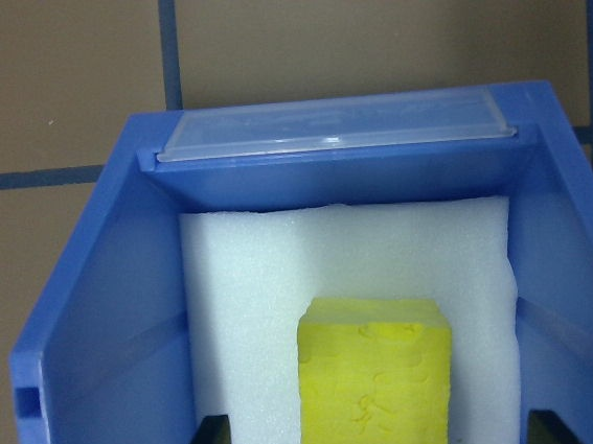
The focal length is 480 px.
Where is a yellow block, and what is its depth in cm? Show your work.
Position in the image: (374, 355)
Endpoints: (300, 383), (449, 384)
Size in the image = √((449 - 300)² + (384 - 383)²) = 149 px
Physical size ≈ 5.9 cm
Depth = focal length · physical size / size in the image = 480 · 5.9 / 149 = 19.0 cm
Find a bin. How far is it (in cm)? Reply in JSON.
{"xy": [100, 360], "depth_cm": 18.3}
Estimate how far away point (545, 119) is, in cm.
20.3
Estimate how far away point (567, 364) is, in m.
0.186
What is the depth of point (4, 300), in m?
0.302
